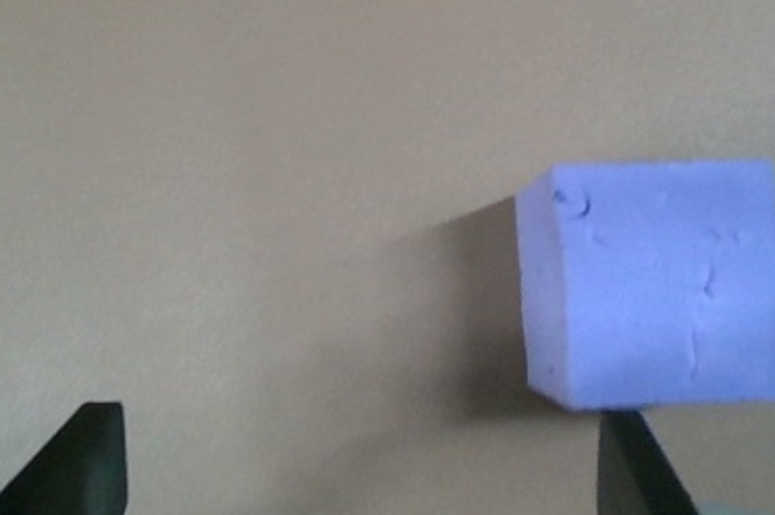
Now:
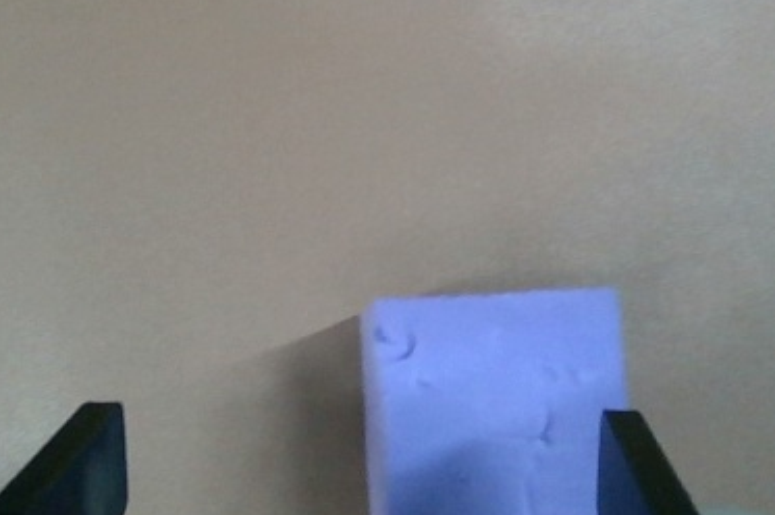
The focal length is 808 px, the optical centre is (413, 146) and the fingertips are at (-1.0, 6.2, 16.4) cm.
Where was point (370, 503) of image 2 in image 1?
[529, 354]
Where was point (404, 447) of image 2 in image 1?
[583, 292]
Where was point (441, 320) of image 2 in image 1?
[614, 184]
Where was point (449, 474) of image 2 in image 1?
[623, 317]
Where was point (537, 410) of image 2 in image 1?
[700, 265]
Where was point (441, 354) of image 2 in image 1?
[614, 214]
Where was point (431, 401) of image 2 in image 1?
[606, 254]
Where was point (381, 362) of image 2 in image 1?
[560, 219]
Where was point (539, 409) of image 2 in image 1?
[702, 265]
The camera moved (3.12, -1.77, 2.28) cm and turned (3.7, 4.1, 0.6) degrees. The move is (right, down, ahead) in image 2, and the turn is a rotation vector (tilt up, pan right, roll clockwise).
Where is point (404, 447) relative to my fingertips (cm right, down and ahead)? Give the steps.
Same point in image 1: (583, 292)
Lens distortion: small
Corrected for the turn = (583, 292) rotated by (-3.7, -4.1, -0.6) degrees = (527, 343)
Disparity in x = 527 - 404 = 123 px
Pixels from centre = 527 - 413 = 114 px
Depth = (focal length × move right - pixels from centre × move ahead) / disparity = (808 × 3.12 - 114 × 2.28) / 123 = (2520.96 - 259.92) / 123 = 2261.04 / 123 = 18.4 cm
Right of the camera = (x - centre x) × depth / focal length = (404 - 413) × 18.4 / 808 = -0.2 cm
Down from the camera = (y - centre y) × depth / focal length = (447 - 146) × 18.4 / 808 = 6.9 cm
From the fingertips = (right, down, depth) - fingertips = (-0.2, 6.9, 18.4) - (-1.0, 6.2, 16.4) = (0.8, 0.7, 2.0) cm
Between the fingers? no
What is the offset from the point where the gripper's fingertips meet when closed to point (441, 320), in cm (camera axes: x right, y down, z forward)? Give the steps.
Same point in image 1: (614, 184)
Lens distortion: small
Corrected for the turn = (614, 184) rotated by (-3.7, -4.1, -0.6) degrees = (555, 234)
Disparity in x = 555 - 441 = 114 px
Pixels from centre = 555 - 413 = 142 px
Depth = (focal length × move right - pixels from centre × move ahead) / disparity = (808 × 3.12 - 142 × 2.28) / 114 = (2520.96 - 323.76) / 114 = 2197.2 / 114 = 19.3 cm
Right of the camera = (x - centre x) × depth / focal length = (441 - 413) × 19.3 / 808 = 0.7 cm
Down from the camera = (y - centre y) × depth / focal length = (320 - 146) × 19.3 / 808 = 4.2 cm
From the fingertips = (right, down, depth) - fingertips = (0.7, 4.2, 19.3) - (-1.0, 6.2, 16.4) = (1.7, -2.0, 2.9) cm
Between the fingers? no
